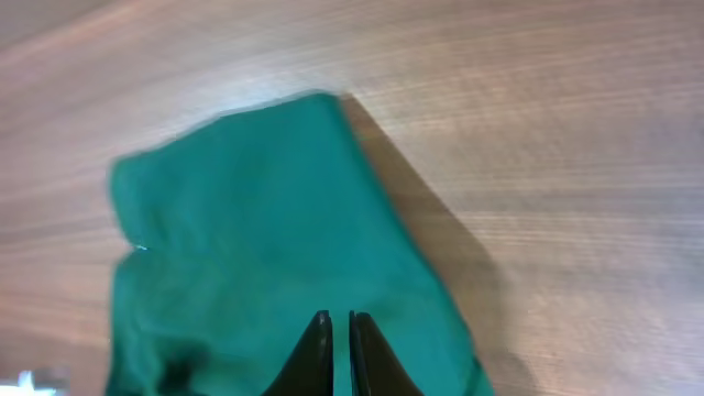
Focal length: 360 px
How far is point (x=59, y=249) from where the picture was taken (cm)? 43.8
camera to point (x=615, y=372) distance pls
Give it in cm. 21.3
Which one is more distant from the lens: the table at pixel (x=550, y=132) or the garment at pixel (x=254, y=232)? garment
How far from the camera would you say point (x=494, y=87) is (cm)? 23.1
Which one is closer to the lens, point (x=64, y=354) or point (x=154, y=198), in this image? point (x=154, y=198)
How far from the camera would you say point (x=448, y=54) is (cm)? 24.2
